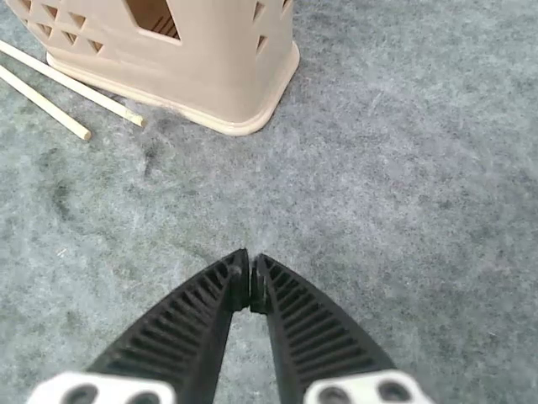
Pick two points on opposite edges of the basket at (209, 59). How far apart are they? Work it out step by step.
Actual span ≈ 13.8 cm
Opposite edges: (54, 67), (297, 67)
Span in pixels = 297 - 54 = 243 px
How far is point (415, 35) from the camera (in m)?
0.22
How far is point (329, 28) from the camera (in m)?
0.23
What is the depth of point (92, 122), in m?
0.21
